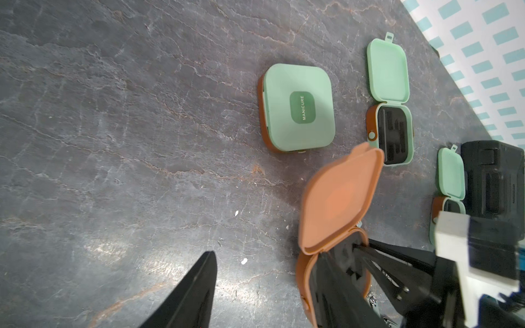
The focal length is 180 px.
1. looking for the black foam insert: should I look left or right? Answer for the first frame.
right
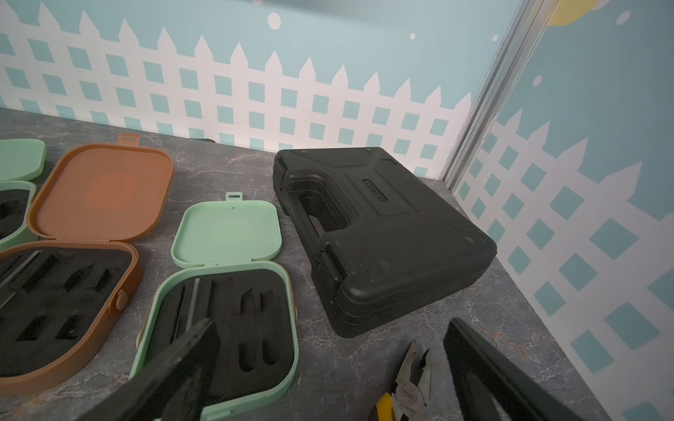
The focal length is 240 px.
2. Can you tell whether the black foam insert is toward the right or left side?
left
